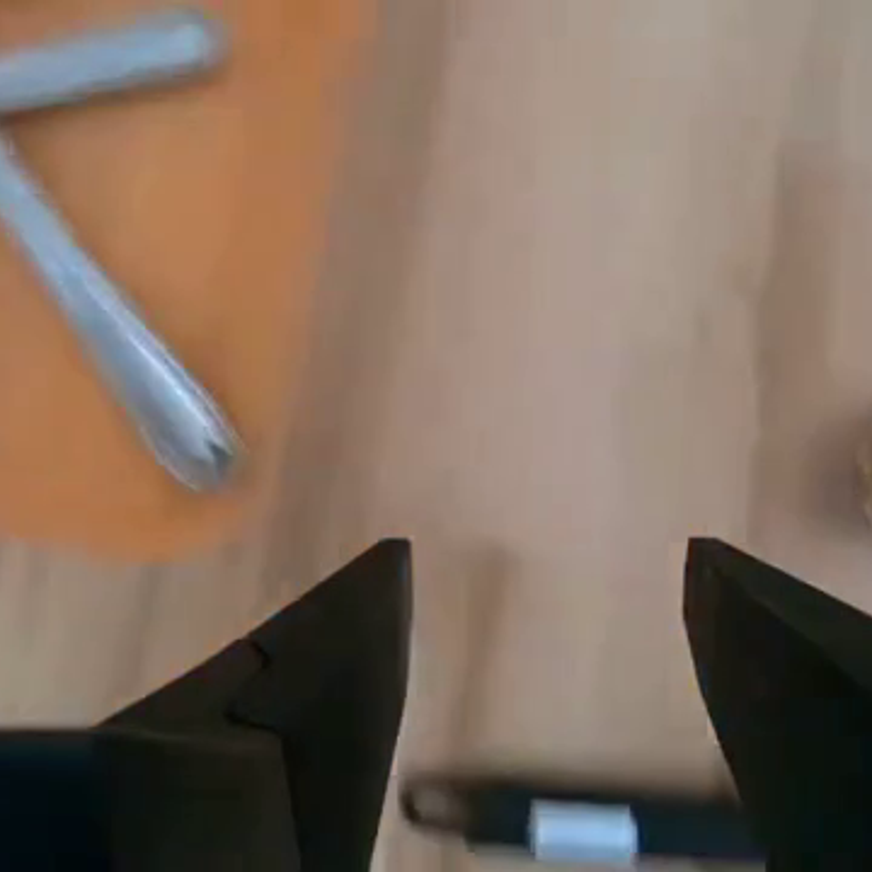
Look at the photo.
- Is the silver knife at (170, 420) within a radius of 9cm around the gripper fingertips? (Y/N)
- N
